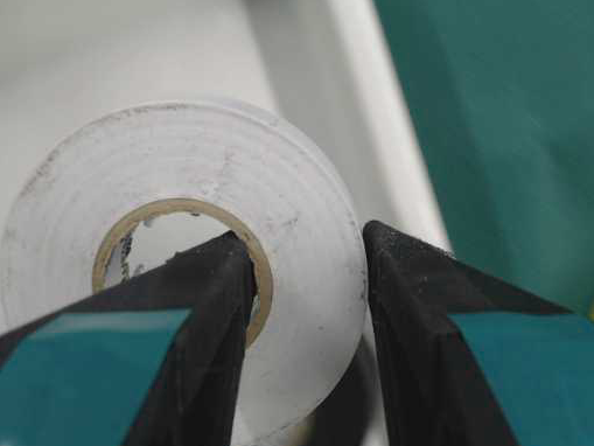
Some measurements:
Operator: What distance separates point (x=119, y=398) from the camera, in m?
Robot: 0.077 m
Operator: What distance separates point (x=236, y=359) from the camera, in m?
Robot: 0.134 m
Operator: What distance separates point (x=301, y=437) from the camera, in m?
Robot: 0.214 m
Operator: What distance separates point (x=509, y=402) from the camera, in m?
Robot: 0.083 m
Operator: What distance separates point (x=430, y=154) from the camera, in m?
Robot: 0.218 m
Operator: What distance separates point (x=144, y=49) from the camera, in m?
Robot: 0.237 m
